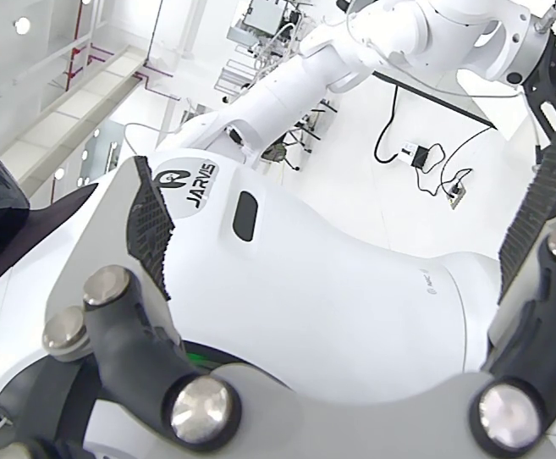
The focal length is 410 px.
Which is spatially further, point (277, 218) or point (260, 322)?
point (277, 218)

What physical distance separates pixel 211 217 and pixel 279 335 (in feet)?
0.39

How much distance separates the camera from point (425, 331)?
439mm

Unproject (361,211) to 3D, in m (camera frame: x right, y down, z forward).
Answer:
(0.580, -0.115, 3.055)

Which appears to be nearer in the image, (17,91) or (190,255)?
(190,255)

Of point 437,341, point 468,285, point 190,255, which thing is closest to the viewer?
point 190,255

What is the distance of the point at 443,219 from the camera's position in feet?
6.53

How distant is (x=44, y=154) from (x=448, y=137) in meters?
5.56

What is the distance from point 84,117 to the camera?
6.09m

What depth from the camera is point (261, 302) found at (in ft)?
1.26

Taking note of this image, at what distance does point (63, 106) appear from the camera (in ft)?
20.33

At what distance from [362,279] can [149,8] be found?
6.76 meters

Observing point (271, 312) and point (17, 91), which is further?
point (17, 91)

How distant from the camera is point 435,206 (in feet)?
6.89

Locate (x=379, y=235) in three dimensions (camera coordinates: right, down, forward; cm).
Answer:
(62.8, 5.5, 269.2)

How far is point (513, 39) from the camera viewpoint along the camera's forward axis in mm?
315

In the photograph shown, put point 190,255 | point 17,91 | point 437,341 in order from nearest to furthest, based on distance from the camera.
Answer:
1. point 190,255
2. point 437,341
3. point 17,91

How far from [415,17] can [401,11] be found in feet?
0.07

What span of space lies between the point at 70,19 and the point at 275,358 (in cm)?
718.4

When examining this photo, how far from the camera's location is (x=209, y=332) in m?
0.36

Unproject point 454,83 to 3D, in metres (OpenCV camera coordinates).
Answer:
(0.482, -0.400, 1.045)

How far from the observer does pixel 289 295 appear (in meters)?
0.40

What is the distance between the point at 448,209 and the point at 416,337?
5.530ft
